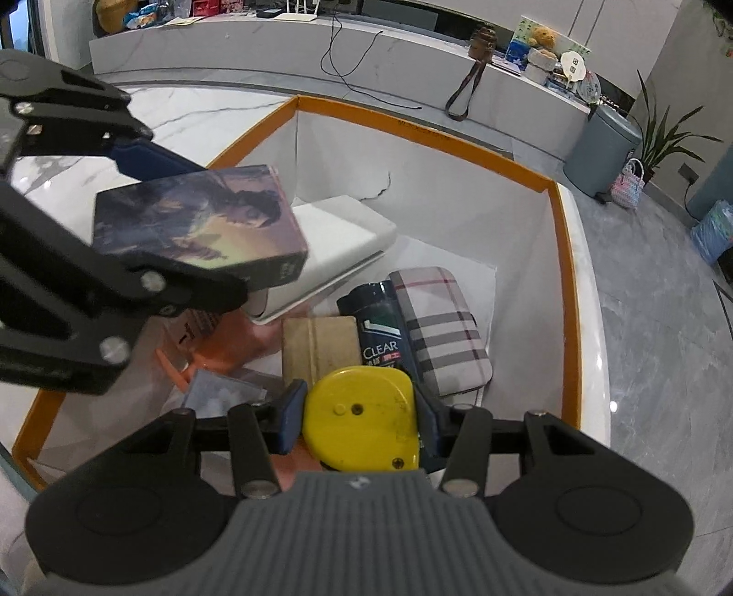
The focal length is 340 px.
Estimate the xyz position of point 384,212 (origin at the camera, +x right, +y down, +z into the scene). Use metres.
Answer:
(0.021, -0.086, 0.299)

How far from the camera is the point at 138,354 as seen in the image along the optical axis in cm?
16.8

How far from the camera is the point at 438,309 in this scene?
0.26 meters

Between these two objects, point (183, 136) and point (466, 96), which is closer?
point (183, 136)

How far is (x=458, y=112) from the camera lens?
4.574ft

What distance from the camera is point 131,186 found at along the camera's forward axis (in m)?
0.12

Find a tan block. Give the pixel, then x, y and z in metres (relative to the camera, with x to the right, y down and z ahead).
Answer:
(321,344), at (-0.021, 0.019, 0.187)

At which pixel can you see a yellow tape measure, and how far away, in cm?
(362,422), 12.4 cm

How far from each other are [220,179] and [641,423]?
3.646 ft

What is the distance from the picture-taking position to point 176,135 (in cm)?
38.3

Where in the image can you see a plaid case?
[440, 321]

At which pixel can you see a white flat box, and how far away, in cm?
[339,248], 22.7 cm

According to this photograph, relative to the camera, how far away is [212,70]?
4.747ft

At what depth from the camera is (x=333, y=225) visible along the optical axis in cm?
24.6

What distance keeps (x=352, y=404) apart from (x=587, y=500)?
3.63 inches

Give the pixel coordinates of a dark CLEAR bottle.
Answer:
(380, 326)

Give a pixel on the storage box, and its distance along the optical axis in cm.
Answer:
[412,129], 22.8 cm

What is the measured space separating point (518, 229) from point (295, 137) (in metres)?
0.20

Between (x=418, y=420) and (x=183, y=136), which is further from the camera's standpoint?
(x=183, y=136)

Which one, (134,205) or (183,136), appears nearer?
(134,205)

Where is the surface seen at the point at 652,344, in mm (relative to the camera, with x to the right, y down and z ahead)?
(1005, 124, 865)

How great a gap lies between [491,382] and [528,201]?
143 millimetres

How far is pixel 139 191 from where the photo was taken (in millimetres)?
119
